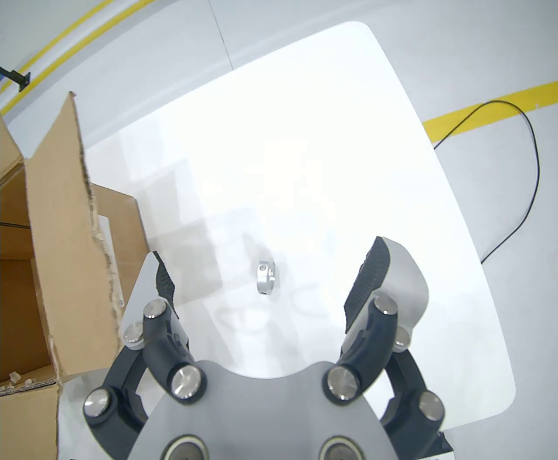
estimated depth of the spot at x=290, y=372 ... 28 cm
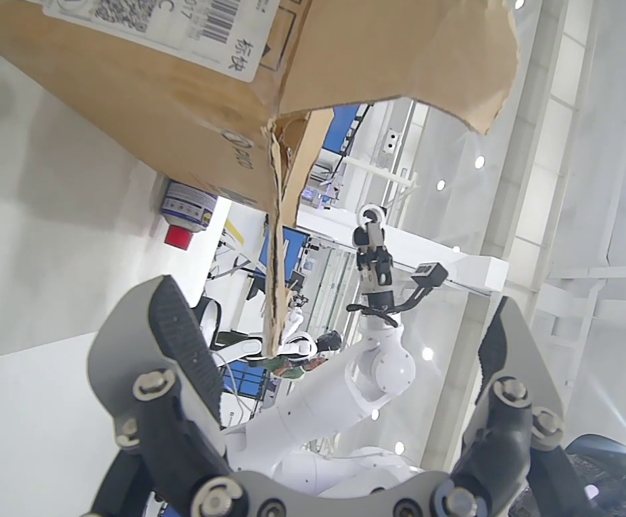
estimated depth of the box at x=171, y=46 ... 16 cm
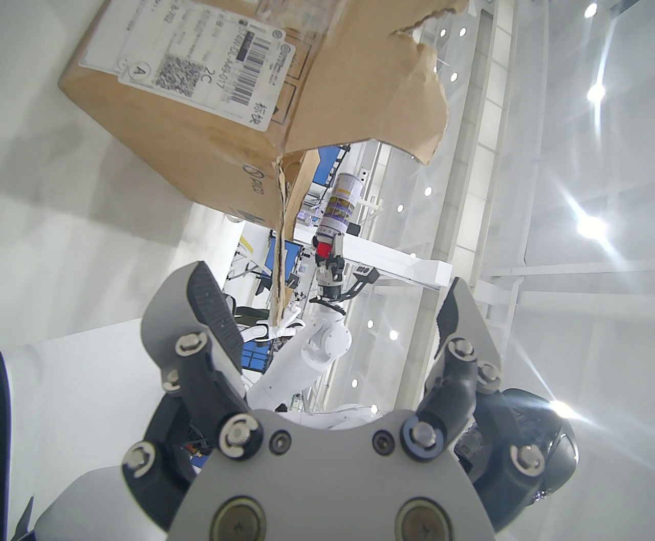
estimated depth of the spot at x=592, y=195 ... 333 cm
